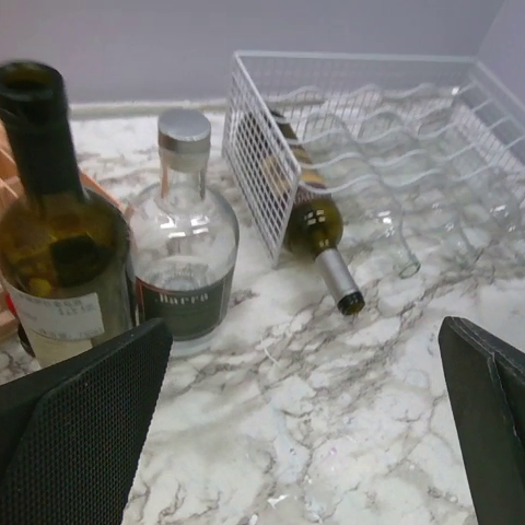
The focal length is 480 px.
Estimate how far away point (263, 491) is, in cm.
39.4
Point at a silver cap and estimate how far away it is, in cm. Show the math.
Pixel: (182, 123)
Edge pixels: (158, 131), (210, 131)
Size in the image = 210 − 158 = 52 px
True size ≈ 3.2 cm
Depth = focal length × true size ÷ size in the image = 480 × 3.2 ÷ 52 = 29.5 cm
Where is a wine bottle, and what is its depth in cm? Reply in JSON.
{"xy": [62, 230], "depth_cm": 25.3}
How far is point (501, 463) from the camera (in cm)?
10.2
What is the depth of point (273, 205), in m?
0.505
